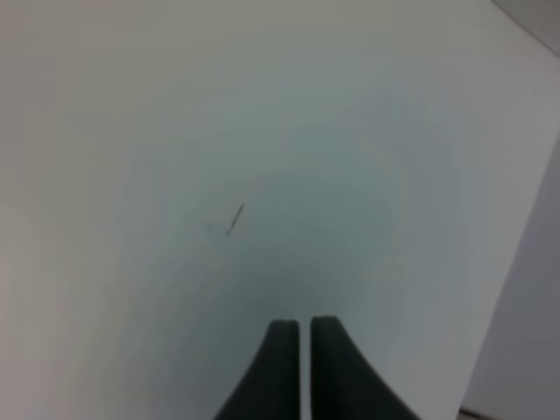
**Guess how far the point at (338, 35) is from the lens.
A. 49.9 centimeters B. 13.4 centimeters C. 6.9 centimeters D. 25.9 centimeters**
A

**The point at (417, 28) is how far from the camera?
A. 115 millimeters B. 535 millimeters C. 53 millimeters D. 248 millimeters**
B

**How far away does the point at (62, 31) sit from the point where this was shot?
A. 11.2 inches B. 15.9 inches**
B

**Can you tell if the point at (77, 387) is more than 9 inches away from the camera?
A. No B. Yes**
B

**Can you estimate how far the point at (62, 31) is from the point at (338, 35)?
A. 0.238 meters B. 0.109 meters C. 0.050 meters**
A

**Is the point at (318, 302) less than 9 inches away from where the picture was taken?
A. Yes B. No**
B

